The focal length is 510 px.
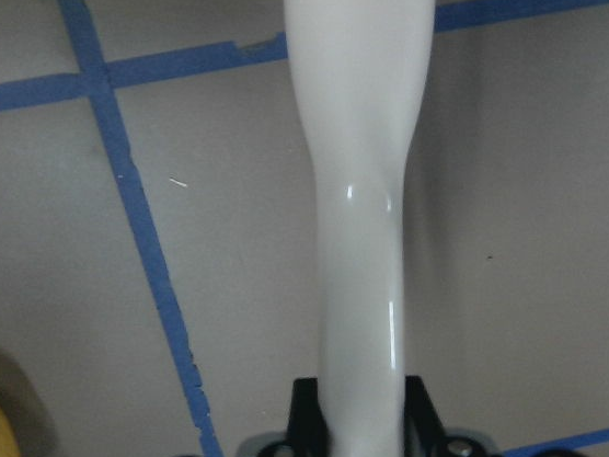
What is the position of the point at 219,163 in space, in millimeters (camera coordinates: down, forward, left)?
(-27, 212, 35)

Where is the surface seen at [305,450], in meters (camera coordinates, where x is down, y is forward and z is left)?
(0.050, 0.115, 0.000)

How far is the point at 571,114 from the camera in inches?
8.48

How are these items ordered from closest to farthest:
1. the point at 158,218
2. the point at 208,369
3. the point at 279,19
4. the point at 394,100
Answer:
the point at 394,100, the point at 279,19, the point at 158,218, the point at 208,369

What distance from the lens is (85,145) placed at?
20.4 centimetres

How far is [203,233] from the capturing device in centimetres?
22.2

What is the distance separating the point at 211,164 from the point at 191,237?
0.034 meters

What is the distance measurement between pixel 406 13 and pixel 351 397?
9.9 cm

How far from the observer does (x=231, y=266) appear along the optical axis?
0.229 m

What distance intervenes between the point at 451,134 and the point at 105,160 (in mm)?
144

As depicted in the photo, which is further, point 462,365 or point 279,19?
point 462,365

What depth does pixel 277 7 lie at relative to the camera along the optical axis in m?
0.191

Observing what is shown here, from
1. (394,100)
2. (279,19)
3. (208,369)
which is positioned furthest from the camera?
(208,369)

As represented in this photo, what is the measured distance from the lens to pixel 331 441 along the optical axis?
0.133 metres

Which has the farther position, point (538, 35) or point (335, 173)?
point (538, 35)

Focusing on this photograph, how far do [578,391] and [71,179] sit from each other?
277mm

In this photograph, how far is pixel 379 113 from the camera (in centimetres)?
12.8

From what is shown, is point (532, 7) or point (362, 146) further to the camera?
point (532, 7)

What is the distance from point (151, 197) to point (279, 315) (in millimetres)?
80

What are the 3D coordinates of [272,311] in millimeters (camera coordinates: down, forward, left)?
(39, 240, 15)

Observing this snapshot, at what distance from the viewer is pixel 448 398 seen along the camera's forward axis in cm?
26.8

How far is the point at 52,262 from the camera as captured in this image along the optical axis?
0.727ft
